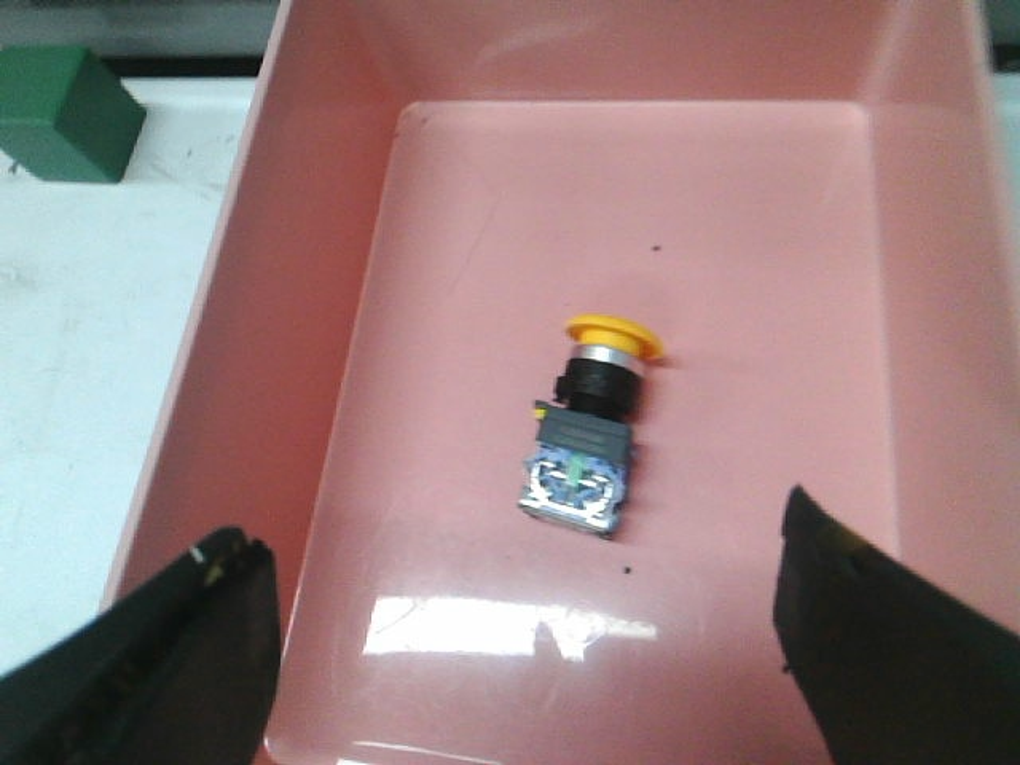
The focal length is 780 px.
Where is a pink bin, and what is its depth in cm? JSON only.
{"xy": [756, 179], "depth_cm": 34.2}
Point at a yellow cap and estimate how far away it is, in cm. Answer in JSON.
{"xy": [617, 333], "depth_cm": 29.0}
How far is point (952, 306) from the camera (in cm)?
24.9
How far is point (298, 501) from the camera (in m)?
0.304
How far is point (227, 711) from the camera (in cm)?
10.1
